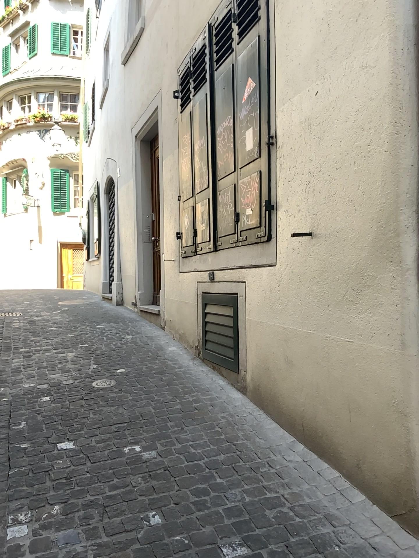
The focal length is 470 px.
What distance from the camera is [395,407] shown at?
2049 mm

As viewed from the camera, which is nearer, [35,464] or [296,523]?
[296,523]

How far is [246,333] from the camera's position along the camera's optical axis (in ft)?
11.6

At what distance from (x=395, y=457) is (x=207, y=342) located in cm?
240

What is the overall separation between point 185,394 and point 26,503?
60.9 inches

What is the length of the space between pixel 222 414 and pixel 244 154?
6.17ft

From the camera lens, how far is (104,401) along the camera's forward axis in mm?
3467

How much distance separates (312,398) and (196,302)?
210cm

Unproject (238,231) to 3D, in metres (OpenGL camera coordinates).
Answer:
(0.21, 0.36, -3.62)

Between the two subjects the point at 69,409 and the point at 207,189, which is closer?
the point at 69,409

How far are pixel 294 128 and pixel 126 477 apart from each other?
2.17m

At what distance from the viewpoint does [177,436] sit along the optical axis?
2895 mm

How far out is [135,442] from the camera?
2.81 m

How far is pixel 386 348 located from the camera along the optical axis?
2.10 meters

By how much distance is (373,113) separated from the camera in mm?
2125

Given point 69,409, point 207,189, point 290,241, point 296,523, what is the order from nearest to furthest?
point 296,523
point 290,241
point 69,409
point 207,189

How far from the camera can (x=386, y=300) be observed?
2107 mm

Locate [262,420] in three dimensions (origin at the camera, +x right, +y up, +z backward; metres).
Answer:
(0.34, -0.95, -3.11)

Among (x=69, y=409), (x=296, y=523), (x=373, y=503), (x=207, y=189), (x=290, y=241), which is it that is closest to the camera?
(x=296, y=523)

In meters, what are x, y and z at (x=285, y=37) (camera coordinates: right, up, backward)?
(0.46, 1.47, -2.85)

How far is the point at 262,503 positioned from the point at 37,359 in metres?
3.01

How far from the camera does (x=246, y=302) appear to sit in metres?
3.52

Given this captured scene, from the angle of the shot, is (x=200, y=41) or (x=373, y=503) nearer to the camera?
(x=373, y=503)
